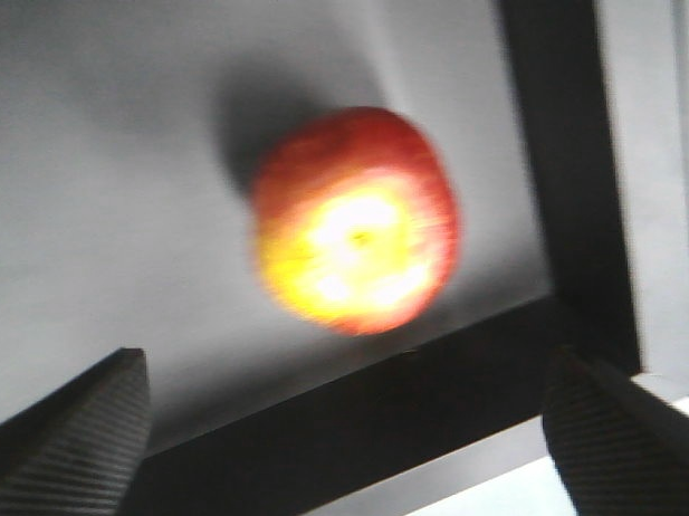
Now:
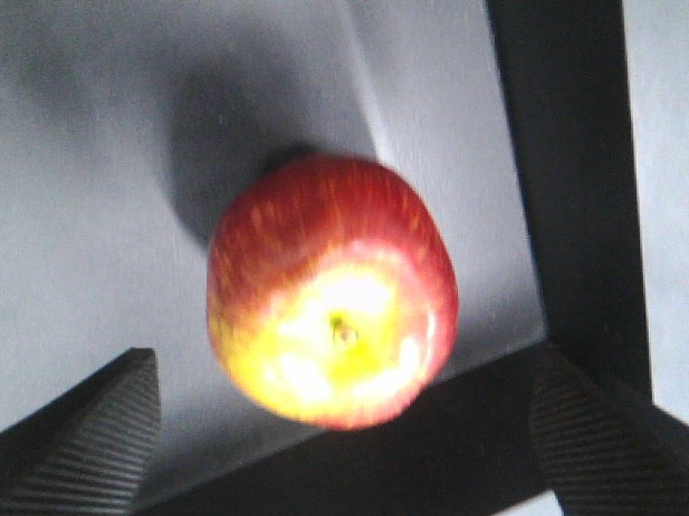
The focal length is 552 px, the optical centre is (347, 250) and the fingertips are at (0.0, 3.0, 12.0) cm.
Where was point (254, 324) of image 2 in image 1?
[289, 235]
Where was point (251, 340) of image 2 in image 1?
[286, 248]
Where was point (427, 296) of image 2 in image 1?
[430, 212]
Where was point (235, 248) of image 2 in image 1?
[273, 176]
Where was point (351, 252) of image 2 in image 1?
[366, 175]
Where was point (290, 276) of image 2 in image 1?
[318, 195]
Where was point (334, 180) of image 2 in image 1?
[352, 120]
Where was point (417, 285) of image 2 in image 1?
[421, 203]
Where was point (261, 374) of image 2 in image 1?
[294, 278]
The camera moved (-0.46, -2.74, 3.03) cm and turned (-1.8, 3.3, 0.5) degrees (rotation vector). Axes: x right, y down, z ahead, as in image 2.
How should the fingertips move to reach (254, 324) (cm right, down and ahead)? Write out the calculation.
Match in image 1: (289, 235)
Lens distortion: small
Without the rotation = (289, 235) rotated by (1.8, -3.3, -0.5) degrees = (256, 218)
Parallax in y = 218 - 324 = -106 px
Pixels from centre = 218 - 250 = -32 px
Depth = (focal length * move down - pixels from centre * move ahead) / parallax = (552 * (-2.74) - (-32) * 3.03) / (-106) = (-1512.48 - (-96.96)) / (-106) = -1415.52 / (-106) = 13.4 cm
Right of the camera = (x - centre x) * depth / focal length = (254 - 347) * 13.4 / 552 = -2.3 cm
Down from the camera = (y - centre y) * depth / focal length = (324 - 250) * 13.4 / 552 = 1.8 cm
From the fingertips = (right, down, depth) - fingertips = (-2.3, 1.8, 13.4) - (0.0, 3.0, 12.0) = (-2.3, -1.2, 1.4) cm
Would closing now pinch that exact spot? no
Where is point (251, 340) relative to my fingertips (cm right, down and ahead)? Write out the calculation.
Match in image 1: (286, 248)
Lens distortion: small
Without the rotation = (286, 248) rotated by (1.8, -3.3, -0.5) degrees = (253, 231)
Parallax in y = 231 - 340 = -109 px
Pixels from centre = 231 - 250 = -19 px
Depth = (focal length * move down - pixels from centre * move ahead) / parallax = (552 * (-2.74) - (-19) * 3.03) / (-109) = (-1512.48 - (-57.57)) / (-109) = -1454.91 / (-109) = 13.3 cm
Right of the camera = (x - centre x) * depth / focal length = (251 - 347) * 13.3 / 552 = -2.3 cm
Down from the camera = (y - centre y) * depth / focal length = (340 - 250) * 13.3 / 552 = 2.2 cm
From the fingertips = (right, down, depth) - fingertips = (-2.3, 2.2, 13.3) - (0.0, 3.0, 12.0) = (-2.3, -0.8, 1.3) cm
Would closing now pinch that exact spot? no
